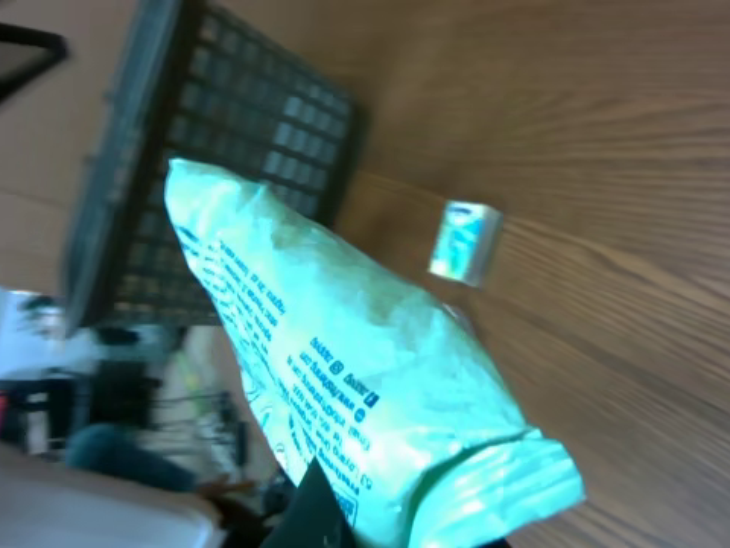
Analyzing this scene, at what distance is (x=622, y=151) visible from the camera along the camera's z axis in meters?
0.379

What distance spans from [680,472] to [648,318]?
102 millimetres

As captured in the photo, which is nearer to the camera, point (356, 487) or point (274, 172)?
point (356, 487)

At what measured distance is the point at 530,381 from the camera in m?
0.401

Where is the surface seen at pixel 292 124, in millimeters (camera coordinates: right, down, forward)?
(-86, -182, 605)

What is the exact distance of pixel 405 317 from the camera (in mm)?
85

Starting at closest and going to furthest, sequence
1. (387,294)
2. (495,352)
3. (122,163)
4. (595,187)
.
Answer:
(387,294), (595,187), (495,352), (122,163)

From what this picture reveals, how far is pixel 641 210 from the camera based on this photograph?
14.02 inches

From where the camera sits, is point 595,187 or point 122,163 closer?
point 595,187

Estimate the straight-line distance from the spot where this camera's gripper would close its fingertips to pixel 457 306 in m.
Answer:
0.396

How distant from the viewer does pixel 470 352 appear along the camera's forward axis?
0.082 meters

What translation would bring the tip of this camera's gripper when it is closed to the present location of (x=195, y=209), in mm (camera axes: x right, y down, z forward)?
(-48, -50, 29)

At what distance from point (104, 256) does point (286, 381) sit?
510mm

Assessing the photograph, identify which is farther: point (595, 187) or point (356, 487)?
point (595, 187)

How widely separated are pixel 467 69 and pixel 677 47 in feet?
0.759

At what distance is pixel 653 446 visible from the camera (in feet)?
1.037

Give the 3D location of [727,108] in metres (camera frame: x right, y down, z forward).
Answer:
(0.253, -0.115, 0.323)

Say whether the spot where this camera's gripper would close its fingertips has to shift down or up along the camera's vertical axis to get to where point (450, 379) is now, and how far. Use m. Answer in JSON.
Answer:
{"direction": "up", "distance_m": 0.018}

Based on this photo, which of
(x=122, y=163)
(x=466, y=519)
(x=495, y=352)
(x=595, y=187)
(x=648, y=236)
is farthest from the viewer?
(x=122, y=163)

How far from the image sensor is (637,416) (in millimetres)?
328

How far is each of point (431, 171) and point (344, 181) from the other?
0.551ft

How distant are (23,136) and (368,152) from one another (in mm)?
511

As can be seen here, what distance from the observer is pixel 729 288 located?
30.0cm

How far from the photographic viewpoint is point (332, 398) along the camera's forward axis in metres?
0.080

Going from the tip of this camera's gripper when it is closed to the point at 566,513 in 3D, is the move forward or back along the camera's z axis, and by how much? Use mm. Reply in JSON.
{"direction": "back", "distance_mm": 26}

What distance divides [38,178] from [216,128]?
400 mm

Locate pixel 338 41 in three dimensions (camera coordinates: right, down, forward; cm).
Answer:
(-4.2, -38.1, 81.1)
